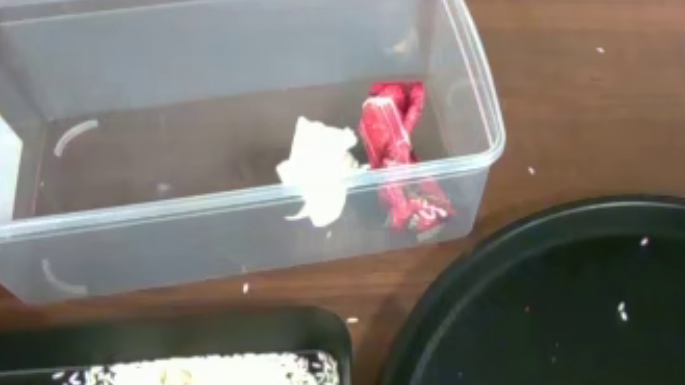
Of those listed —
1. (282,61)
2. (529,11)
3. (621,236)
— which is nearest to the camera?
(621,236)

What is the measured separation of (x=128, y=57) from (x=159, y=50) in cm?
2.2

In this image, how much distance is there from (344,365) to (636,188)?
9.78 inches

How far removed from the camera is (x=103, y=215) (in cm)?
36.2

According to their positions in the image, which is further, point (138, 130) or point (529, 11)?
point (529, 11)

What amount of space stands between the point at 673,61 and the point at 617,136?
0.339 feet

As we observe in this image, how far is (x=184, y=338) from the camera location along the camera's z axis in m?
0.40

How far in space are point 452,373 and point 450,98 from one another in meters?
0.18

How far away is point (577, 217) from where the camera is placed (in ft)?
1.44

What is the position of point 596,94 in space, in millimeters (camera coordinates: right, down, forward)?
(202, -78, 523)

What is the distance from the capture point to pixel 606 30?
1.860 ft

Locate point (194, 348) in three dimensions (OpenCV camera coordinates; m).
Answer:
(-0.086, 0.093, 0.408)

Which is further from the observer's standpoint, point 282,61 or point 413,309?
point 282,61

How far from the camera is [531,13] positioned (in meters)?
0.58

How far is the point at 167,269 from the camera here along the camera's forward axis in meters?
0.42

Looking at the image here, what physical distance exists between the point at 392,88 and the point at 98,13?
0.20 meters

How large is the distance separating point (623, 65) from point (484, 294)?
25.1 cm

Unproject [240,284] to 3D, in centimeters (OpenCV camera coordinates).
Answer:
(-6.4, 5.9, 44.3)

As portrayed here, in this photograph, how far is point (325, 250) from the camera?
434mm

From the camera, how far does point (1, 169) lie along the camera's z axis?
463 mm

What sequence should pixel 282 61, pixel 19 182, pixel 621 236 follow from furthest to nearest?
1. pixel 282 61
2. pixel 19 182
3. pixel 621 236

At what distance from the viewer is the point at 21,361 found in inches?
16.26

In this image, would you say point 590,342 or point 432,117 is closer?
point 590,342
